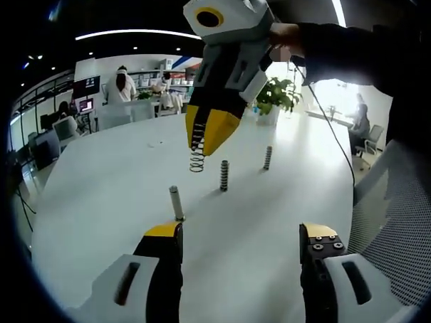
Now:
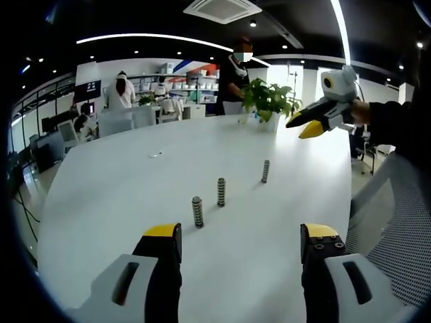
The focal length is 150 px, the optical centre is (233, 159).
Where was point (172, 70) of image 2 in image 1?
[171, 66]
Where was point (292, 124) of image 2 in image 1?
moved
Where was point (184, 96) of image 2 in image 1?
[183, 92]
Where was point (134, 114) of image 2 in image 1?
[133, 108]
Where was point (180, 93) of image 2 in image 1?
[179, 89]
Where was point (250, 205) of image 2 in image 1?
[252, 192]
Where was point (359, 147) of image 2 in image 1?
[359, 145]
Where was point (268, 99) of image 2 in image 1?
[269, 93]
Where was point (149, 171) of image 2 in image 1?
[149, 160]
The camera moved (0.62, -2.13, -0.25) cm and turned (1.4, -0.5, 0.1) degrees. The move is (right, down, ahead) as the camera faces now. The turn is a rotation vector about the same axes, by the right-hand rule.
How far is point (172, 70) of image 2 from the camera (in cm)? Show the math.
In image 1: (171, 66)
Lens distortion: too large to triangulate
Depth ~ 366.6 cm
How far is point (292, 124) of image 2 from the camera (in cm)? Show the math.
In image 1: it moved, so can't triangulate
Depth ~ 30.0 cm
